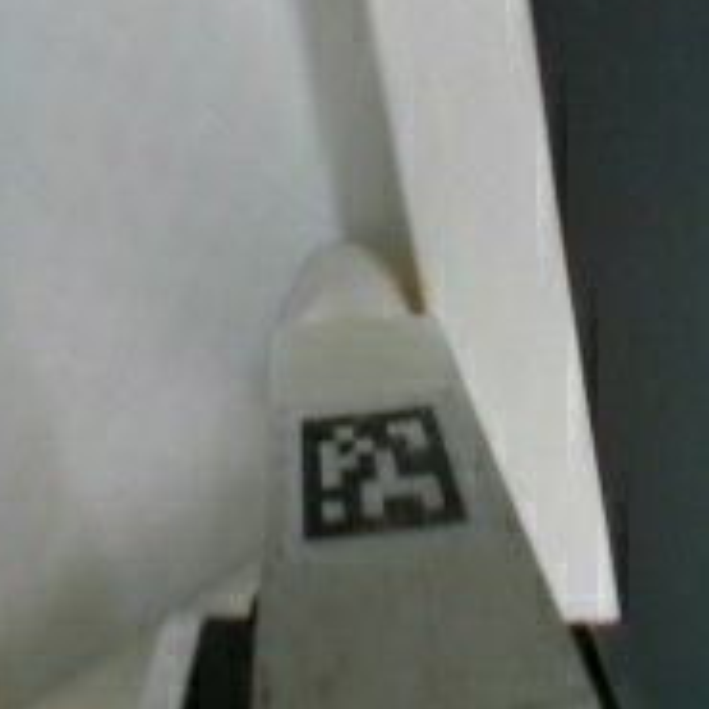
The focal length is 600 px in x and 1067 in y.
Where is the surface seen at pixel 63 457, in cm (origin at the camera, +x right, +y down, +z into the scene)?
(-7.2, 1.4, 15.0)

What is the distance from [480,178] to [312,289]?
0.042 metres

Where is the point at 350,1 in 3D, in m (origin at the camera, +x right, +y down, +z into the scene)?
(-0.001, -0.044, 0.134)

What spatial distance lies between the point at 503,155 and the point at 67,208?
0.098 metres

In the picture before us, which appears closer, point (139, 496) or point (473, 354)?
point (473, 354)

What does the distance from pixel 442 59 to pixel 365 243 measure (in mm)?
38

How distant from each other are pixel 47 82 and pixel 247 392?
5.9 cm

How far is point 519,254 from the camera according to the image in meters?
0.119

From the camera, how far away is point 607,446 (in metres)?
0.157

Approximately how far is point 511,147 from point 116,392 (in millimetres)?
97

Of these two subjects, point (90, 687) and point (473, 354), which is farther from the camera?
point (90, 687)

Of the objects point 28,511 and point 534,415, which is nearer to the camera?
point 534,415

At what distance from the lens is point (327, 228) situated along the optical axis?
14.3 centimetres

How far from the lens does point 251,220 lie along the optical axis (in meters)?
0.142

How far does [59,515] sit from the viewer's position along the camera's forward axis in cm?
15.3

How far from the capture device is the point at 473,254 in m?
0.119

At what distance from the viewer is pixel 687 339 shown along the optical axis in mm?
153

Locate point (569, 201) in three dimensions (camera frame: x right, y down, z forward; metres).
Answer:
(0.052, -0.021, 0.146)

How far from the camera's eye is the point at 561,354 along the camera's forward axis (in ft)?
0.404

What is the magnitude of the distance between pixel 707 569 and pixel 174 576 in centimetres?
14.2

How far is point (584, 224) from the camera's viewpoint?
0.147 meters
